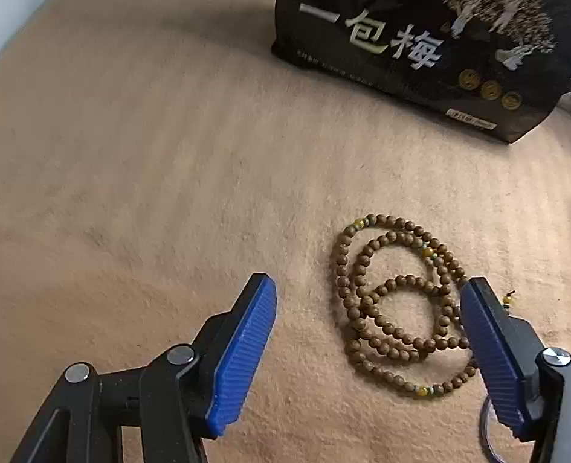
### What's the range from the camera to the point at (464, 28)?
around 8.6 inches

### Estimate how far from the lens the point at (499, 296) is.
around 8.5 inches

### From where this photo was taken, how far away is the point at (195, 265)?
around 7.9 inches

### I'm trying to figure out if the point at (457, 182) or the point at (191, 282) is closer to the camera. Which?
the point at (191, 282)

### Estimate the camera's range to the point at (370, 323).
around 7.8 inches

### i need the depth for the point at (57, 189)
around 7.9 inches

